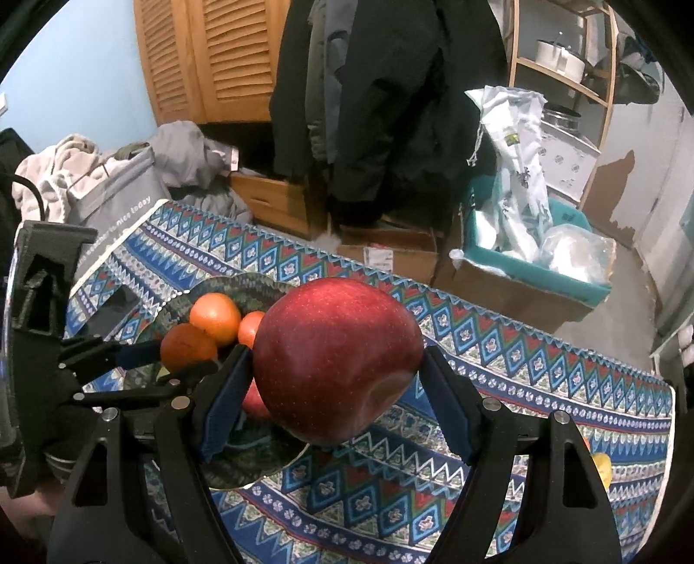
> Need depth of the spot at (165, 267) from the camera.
The depth is 386 mm.
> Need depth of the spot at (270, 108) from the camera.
The depth is 527 mm.
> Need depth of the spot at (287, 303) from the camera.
The depth is 106 mm.
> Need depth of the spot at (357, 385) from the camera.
The depth is 90 mm.
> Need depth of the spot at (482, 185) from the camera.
The depth is 510 mm.
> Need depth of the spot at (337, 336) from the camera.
The depth is 91 mm.
